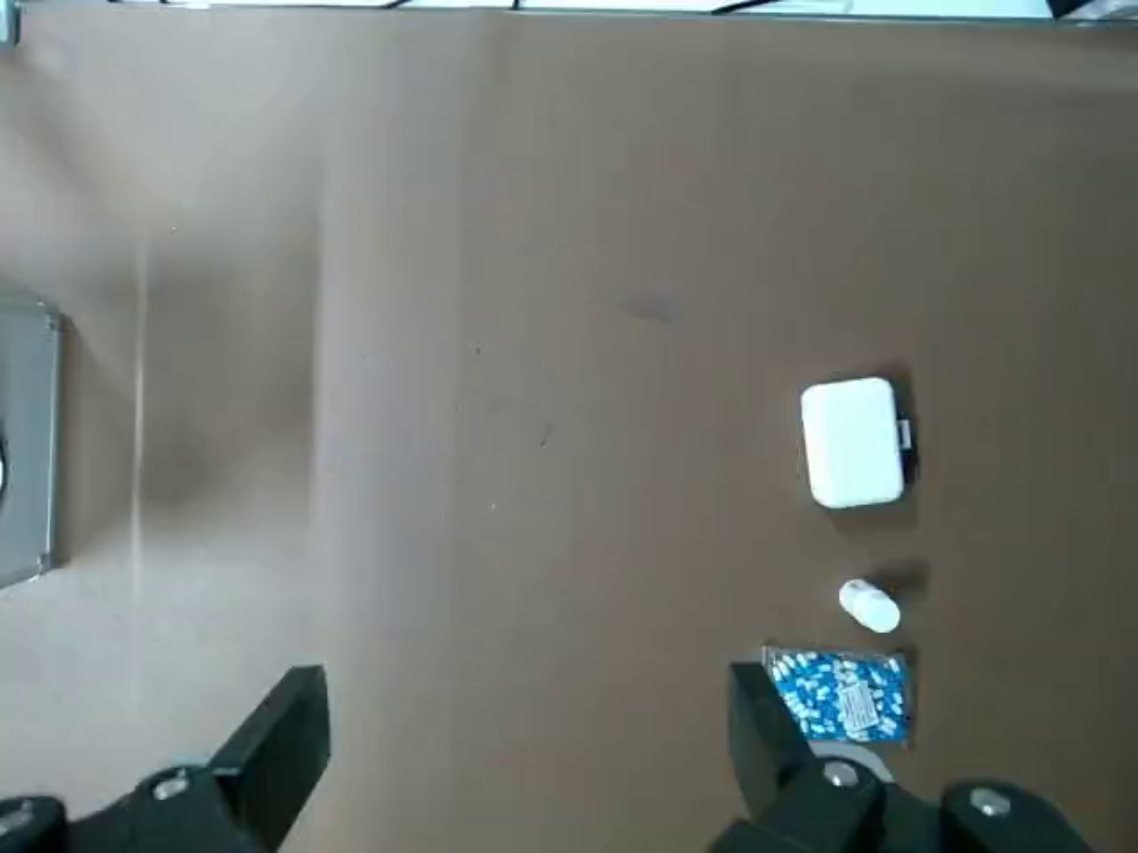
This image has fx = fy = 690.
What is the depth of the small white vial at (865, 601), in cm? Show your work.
Actual span ≈ 5.6 cm
Edges: (846, 582), (894, 630)
Span in pixels = √((894 − 846)² + (630 − 582)²) = 68 px
Distance = focal length × actual span / span in pixels = 690 × 5.6 / 68 = 56.8 cm
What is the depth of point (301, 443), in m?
0.628
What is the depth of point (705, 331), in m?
0.621
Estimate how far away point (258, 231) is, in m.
0.622
